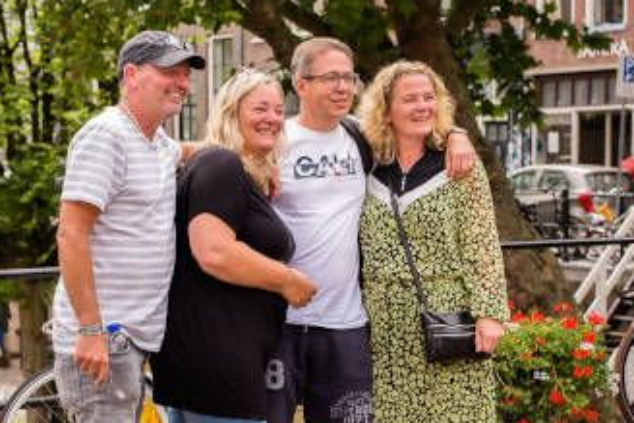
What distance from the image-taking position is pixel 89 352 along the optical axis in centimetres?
405

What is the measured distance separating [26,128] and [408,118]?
14.4m

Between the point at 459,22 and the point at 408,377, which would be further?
the point at 459,22

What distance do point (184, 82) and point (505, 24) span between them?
10484mm

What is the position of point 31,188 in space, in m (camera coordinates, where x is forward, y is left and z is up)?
(16.95, 3.59, 0.29)

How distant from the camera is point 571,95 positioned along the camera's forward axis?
37.0 m

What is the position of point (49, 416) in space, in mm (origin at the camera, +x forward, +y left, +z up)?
(6046, 1211, -926)

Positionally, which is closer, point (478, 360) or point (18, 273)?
point (478, 360)

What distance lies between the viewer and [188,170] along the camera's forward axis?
4.32m

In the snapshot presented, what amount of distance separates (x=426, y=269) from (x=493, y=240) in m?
0.28

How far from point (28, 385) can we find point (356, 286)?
1.63m

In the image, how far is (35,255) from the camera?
1775 centimetres

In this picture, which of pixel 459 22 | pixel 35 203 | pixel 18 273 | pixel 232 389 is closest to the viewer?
pixel 232 389

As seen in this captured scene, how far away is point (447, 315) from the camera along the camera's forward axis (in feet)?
15.9

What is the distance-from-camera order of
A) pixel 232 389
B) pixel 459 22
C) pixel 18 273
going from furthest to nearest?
pixel 459 22, pixel 18 273, pixel 232 389

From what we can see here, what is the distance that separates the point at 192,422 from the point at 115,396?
0.96ft

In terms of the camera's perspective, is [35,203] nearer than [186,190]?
No

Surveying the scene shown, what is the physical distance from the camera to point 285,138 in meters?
4.64

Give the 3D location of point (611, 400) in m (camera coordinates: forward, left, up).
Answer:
(10.19, -2.23, -1.43)

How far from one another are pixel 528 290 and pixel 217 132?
24.3ft

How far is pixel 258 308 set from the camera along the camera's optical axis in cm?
433

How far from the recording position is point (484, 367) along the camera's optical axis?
16.4 ft

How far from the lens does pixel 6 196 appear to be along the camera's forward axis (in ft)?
55.9
